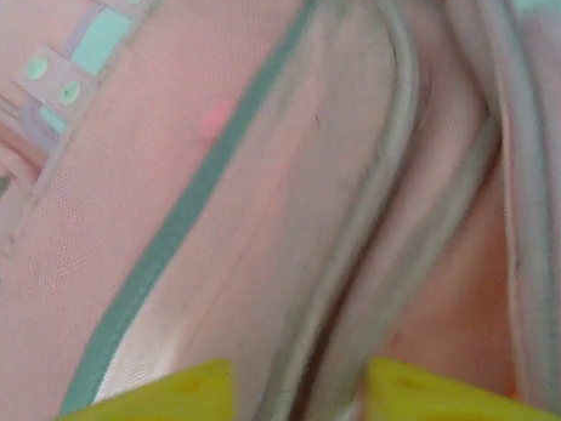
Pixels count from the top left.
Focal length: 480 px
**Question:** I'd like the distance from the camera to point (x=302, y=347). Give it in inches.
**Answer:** Around 3.5 inches

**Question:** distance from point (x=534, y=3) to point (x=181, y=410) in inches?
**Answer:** Around 13.9 inches

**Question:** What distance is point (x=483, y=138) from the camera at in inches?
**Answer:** Around 3.6 inches

